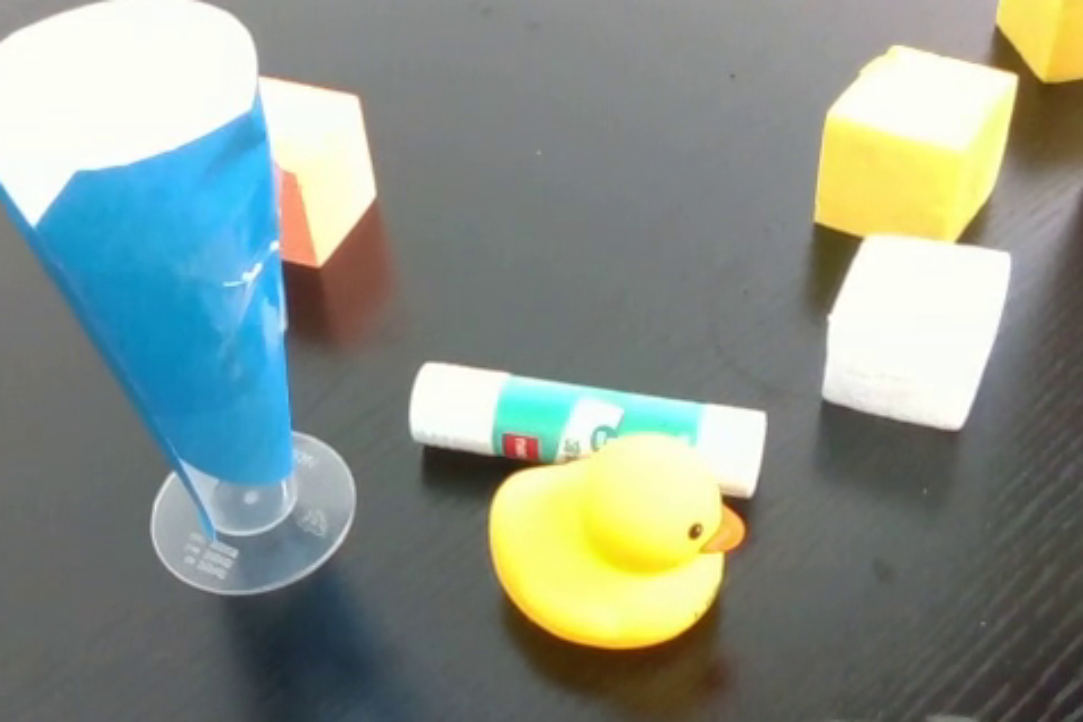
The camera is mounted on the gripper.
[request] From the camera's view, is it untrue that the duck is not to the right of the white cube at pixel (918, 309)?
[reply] No
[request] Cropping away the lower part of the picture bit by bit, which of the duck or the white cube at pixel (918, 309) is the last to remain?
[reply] The white cube
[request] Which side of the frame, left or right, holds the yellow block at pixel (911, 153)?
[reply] Right
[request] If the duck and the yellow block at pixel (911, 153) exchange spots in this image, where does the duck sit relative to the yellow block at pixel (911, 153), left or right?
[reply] Right
